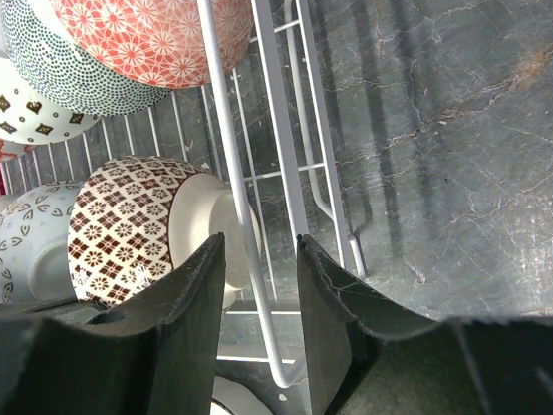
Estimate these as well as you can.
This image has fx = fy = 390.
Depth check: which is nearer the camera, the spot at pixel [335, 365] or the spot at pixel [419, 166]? The spot at pixel [335, 365]
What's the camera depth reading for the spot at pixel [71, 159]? 0.399 m
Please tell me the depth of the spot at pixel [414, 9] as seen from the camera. 0.236 m
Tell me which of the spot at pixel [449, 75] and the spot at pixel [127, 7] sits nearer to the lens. The spot at pixel [127, 7]
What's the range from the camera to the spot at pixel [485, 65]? 0.223 m
